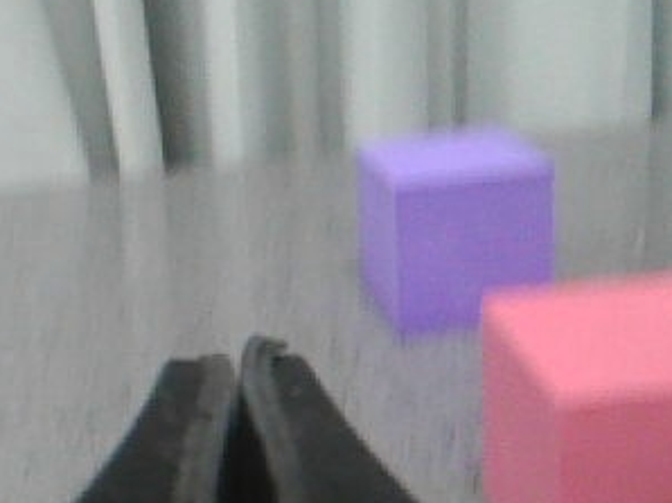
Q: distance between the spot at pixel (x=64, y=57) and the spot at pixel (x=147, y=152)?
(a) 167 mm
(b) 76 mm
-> b
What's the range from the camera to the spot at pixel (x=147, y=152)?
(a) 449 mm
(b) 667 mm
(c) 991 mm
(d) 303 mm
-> b
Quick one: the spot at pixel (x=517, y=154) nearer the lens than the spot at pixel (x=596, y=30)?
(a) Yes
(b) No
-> a
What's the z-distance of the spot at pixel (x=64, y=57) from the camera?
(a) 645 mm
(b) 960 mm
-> a
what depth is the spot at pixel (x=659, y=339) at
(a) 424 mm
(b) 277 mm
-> b
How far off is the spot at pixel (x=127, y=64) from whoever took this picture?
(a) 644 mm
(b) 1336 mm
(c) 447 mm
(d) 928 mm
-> a
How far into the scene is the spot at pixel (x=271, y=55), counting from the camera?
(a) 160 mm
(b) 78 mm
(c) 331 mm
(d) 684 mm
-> d
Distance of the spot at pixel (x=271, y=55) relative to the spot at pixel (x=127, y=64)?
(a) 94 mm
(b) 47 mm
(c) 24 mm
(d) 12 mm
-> a
